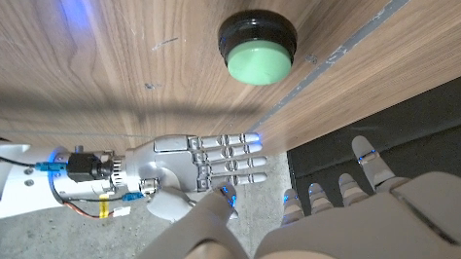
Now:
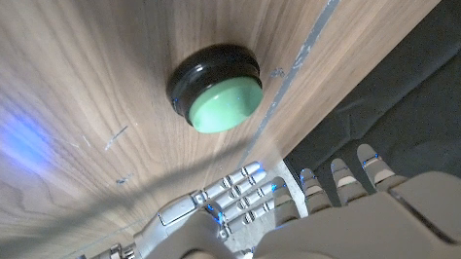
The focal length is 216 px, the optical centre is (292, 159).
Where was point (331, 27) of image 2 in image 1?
[369, 42]
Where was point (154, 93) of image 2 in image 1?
[209, 21]
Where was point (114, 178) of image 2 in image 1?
[145, 80]
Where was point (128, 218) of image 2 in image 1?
[137, 129]
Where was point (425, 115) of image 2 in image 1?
[425, 163]
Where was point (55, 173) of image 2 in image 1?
[107, 48]
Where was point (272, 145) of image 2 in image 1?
[283, 129]
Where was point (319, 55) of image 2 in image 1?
[352, 62]
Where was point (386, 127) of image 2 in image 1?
[388, 160]
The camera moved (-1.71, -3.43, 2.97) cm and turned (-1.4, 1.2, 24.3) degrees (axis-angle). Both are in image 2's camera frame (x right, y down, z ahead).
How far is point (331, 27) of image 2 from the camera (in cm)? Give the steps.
In image 1: (369, 42)
Lens distortion: small, but non-square pixels can throw off triangulation
Estimated depth ≈ 24.3 cm
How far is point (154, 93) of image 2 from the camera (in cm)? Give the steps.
In image 1: (209, 21)
Lens distortion: small, but non-square pixels can throw off triangulation
Estimated depth ≈ 18.0 cm
